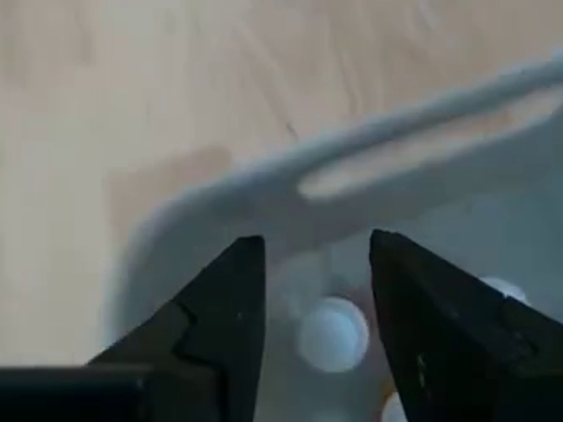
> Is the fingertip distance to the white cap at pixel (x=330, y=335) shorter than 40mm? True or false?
false
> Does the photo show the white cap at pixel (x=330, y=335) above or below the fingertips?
below
